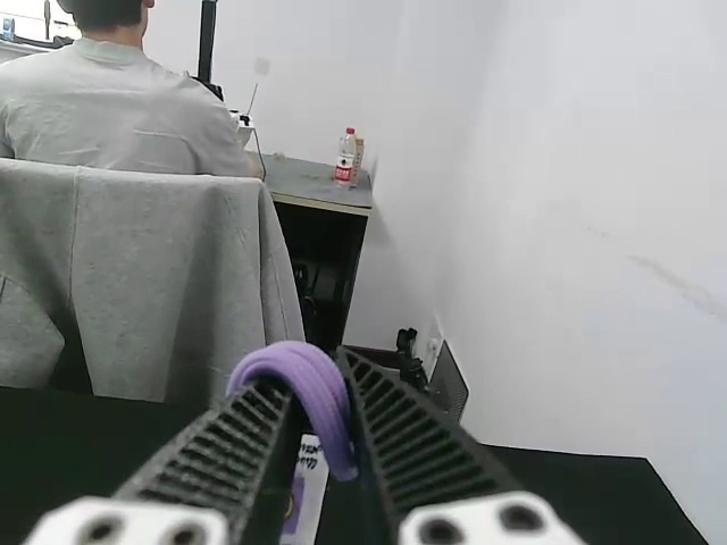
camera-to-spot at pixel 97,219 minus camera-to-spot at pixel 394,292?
about -122.3cm
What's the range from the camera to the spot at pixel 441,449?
about 9.4cm
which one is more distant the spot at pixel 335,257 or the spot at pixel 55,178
the spot at pixel 335,257
